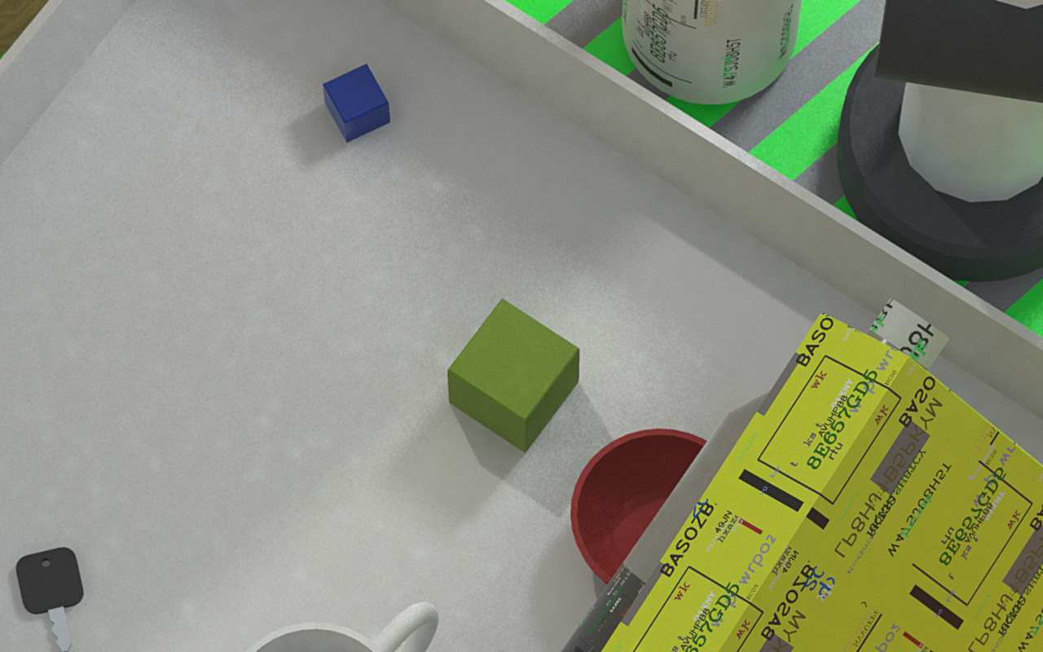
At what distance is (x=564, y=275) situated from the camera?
1882 millimetres

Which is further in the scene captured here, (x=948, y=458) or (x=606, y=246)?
(x=606, y=246)

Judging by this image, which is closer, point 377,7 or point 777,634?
point 777,634

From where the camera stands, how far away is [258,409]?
1858mm

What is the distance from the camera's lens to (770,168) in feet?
5.980

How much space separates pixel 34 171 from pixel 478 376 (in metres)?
0.243

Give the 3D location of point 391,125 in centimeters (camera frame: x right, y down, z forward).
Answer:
(-6.1, -9.4, 191.0)

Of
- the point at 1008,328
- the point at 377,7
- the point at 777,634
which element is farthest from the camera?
the point at 377,7

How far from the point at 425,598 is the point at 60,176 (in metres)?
0.268

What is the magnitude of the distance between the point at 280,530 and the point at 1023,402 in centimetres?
34.1

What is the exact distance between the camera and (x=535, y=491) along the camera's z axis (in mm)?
1843

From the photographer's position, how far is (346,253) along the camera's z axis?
1.886 metres

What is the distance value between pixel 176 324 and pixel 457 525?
0.531ft

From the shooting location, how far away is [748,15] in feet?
5.995

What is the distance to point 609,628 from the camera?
1.697 m

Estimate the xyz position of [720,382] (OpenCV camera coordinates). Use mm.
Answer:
(91, 26, 1862)

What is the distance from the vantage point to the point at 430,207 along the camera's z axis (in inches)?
74.60
